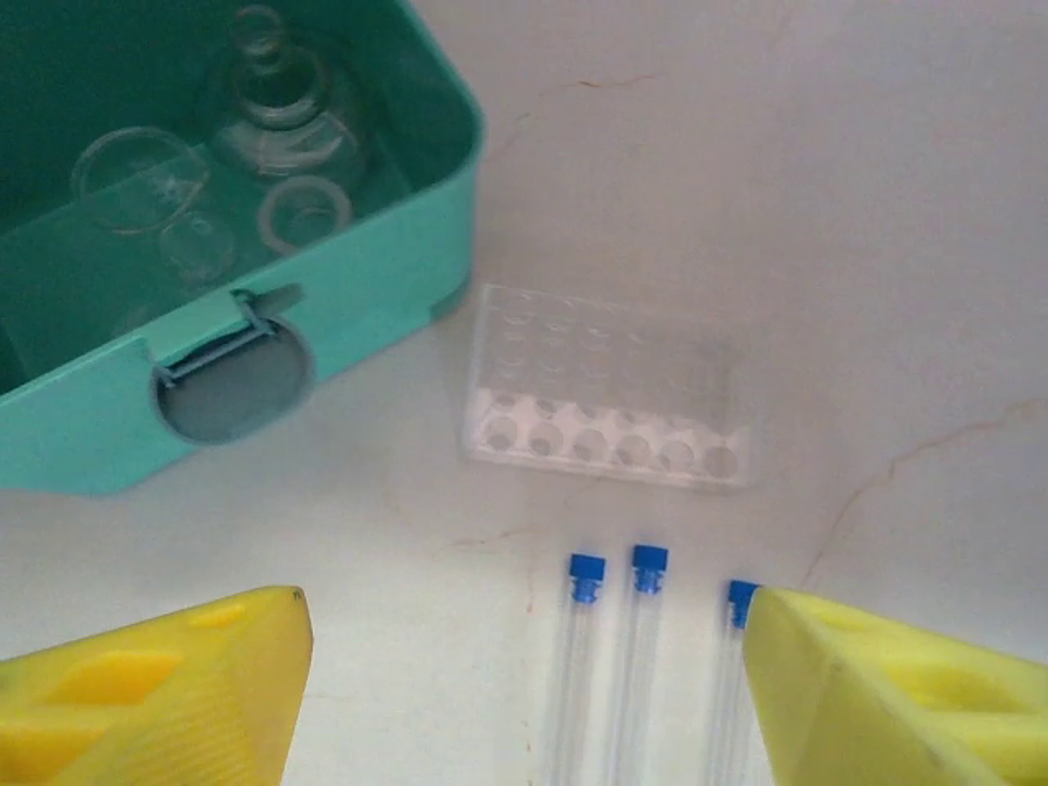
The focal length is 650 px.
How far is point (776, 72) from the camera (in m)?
0.366
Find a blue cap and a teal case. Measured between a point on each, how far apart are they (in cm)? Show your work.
Blue cap: pixel (649, 557), depth ~ 28.6 cm
Teal case: pixel (128, 372), depth ~ 19.2 cm
Gap across the image ~ 19.2 cm
Depth gap = 28.6 - 19.2 = 9.4 cm
Total distance = sqrt(gap across the image**2 + depth gap**2) = sqrt(19.2**2 + 9.4**2) = 21.4 cm
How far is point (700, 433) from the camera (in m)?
0.312
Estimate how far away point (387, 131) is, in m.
0.302
